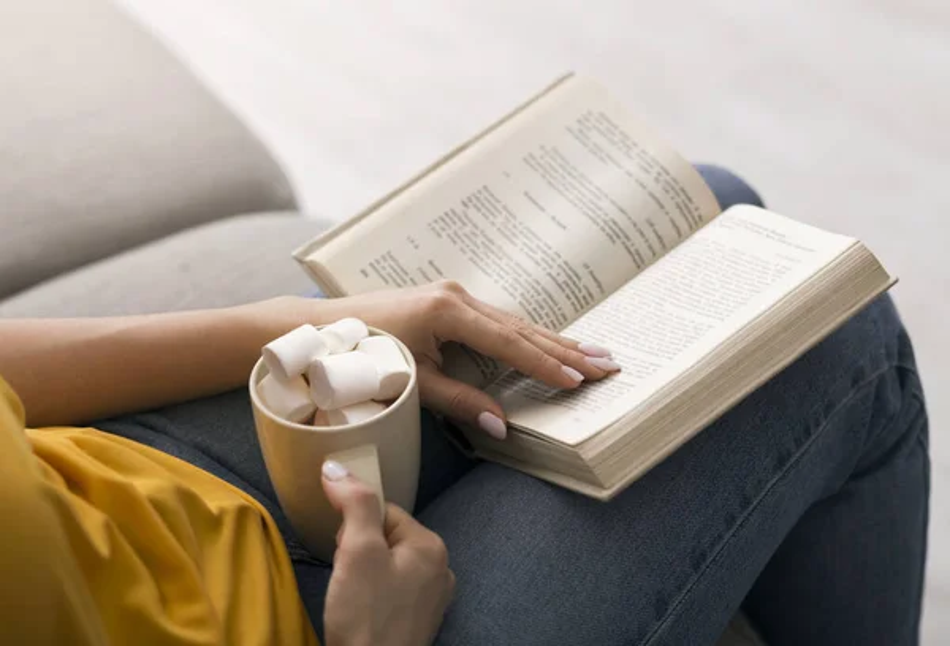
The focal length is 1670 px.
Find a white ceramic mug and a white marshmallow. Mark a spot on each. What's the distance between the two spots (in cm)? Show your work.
White ceramic mug: at (328, 440), depth ~ 78.0 cm
White marshmallow: at (344, 380), depth ~ 77.9 cm
Gap across the image ~ 2.9 cm
Depth gap = 78.0 - 77.9 = 0.1 cm
Straight-line distance = sqrt(gap across the image**2 + depth gap**2) = sqrt(2.9**2 + 0.1**2) = 2.9 cm
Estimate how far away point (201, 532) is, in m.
0.801
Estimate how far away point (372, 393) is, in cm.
79.0
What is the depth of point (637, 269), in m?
0.965
